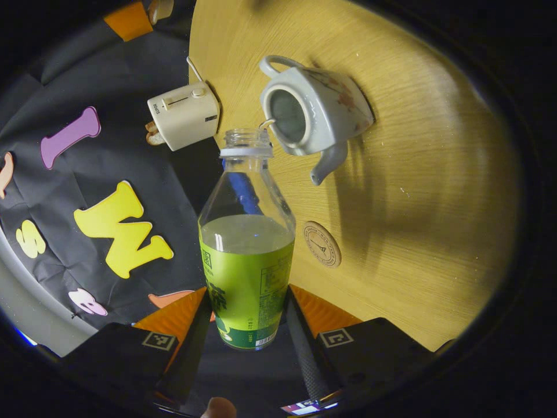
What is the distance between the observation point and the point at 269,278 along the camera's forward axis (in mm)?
98

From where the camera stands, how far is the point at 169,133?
0.330 metres

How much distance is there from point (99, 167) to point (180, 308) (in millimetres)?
704

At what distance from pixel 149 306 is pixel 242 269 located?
871 millimetres

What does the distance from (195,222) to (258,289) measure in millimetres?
584

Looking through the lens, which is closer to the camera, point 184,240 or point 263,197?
point 263,197

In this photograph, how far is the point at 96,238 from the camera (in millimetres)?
447

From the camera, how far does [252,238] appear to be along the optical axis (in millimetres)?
91

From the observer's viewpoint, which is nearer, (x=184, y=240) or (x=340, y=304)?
(x=340, y=304)

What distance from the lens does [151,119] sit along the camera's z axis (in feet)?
1.502

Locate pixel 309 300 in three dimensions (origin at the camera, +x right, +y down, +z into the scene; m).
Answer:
(0.024, 0.071, 0.114)

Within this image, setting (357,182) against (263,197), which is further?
(357,182)

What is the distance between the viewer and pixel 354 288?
0.263 metres

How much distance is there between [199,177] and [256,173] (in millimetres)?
567

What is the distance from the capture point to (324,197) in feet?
0.763

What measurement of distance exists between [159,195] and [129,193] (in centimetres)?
11.7

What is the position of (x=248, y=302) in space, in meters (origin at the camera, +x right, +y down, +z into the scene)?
(-0.016, 0.064, 0.098)

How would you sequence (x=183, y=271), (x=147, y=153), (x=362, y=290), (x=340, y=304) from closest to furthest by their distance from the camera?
(x=362, y=290), (x=340, y=304), (x=147, y=153), (x=183, y=271)

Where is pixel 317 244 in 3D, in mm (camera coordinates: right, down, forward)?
(69, 69, 311)

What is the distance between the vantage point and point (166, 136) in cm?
33.1

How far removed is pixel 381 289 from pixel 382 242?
89mm

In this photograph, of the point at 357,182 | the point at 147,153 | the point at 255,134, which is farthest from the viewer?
the point at 147,153

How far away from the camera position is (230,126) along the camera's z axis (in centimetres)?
37.3
